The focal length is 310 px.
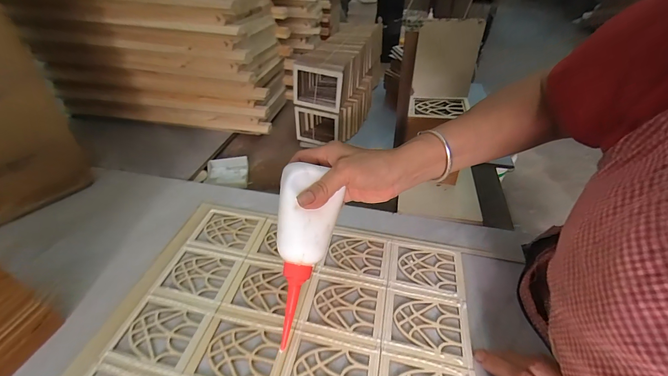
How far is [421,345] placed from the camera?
0.304 metres

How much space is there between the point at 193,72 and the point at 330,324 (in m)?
0.483

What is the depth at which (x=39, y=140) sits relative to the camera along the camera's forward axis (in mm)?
424

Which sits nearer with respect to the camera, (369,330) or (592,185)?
(592,185)

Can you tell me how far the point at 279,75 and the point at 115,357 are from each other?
1.900 ft

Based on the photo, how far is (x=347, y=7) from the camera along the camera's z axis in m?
1.533

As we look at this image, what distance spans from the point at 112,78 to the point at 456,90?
0.635 m

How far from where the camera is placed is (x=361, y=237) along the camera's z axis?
1.344ft

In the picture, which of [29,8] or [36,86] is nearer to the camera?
[36,86]

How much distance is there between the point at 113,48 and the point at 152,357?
0.541 meters

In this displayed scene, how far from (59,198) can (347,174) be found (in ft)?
1.532

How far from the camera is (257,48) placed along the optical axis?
0.573 meters

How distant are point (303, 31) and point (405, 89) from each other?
0.509 metres

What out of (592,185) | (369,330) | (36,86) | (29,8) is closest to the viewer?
(592,185)

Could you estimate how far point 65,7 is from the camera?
53.0 cm

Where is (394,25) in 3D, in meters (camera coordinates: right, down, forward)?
(0.184, -0.495, 0.928)

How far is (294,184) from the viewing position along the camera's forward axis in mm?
300

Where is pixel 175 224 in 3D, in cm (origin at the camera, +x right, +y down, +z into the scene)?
(-22.5, 5.3, 43.5)

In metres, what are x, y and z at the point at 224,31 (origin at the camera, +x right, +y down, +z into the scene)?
(-0.175, -0.249, 0.487)

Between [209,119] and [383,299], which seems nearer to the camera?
[383,299]

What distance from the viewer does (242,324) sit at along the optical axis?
31.7 cm

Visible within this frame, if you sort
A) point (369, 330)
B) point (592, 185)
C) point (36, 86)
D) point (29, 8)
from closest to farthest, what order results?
point (592, 185) → point (369, 330) → point (36, 86) → point (29, 8)

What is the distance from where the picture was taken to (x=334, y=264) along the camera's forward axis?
0.376m
